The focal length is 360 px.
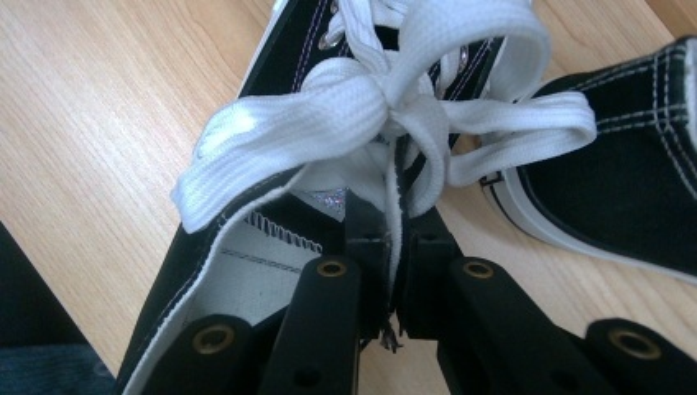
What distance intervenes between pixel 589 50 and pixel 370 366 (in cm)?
17.9

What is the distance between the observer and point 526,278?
16.0 cm

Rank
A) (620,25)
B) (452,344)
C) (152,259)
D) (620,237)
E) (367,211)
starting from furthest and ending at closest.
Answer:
(620,25) → (152,259) → (620,237) → (367,211) → (452,344)

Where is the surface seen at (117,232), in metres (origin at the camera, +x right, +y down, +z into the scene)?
(-0.098, 0.015, 0.150)

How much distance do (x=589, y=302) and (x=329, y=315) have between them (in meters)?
0.154

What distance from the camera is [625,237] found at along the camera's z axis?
0.121 m

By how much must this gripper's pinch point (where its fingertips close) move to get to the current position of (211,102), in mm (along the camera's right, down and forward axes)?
(-69, -48, 44)

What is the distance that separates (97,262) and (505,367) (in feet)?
0.529

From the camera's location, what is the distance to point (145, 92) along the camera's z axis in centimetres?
15.5

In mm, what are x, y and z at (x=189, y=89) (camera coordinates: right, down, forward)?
(-70, -47, 157)

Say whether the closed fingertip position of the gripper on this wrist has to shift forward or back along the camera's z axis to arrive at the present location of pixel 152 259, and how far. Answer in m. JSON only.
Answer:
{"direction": "forward", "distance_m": 0.038}

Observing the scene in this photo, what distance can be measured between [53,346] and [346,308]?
0.211 meters

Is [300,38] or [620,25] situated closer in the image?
[300,38]

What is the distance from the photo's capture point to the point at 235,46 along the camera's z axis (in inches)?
6.27

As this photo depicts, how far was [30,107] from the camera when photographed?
152mm

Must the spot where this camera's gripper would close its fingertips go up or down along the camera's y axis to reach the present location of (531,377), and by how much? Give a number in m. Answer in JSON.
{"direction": "down", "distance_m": 0.017}

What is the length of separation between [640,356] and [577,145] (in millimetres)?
47

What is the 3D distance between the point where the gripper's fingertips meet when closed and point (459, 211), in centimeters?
6.3

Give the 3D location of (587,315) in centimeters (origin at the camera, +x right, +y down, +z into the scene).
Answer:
(10.9, 5.4, 16.1)

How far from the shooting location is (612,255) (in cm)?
13.4

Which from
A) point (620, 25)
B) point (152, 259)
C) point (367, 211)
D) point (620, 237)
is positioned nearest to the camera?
point (367, 211)

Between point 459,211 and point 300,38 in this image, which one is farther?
point 459,211

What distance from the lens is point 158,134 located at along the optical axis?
154mm

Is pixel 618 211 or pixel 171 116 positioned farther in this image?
pixel 171 116

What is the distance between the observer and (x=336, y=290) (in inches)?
2.63

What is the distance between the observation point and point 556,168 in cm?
11.6
